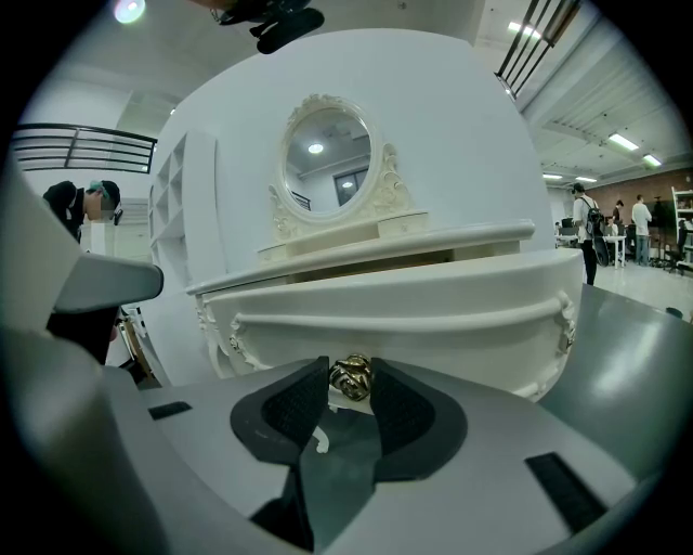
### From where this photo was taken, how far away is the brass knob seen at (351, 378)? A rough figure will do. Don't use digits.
ninety-three millimetres

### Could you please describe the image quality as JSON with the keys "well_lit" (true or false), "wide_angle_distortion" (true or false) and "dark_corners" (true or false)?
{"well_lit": true, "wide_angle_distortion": true, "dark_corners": true}

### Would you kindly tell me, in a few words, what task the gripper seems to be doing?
Opening or closing a drawer

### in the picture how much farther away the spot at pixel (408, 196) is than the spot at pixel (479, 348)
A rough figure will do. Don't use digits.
four hundred eighty-three millimetres

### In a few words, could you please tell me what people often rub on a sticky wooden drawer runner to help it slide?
Candle wax or soap

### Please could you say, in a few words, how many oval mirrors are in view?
One oval mirror

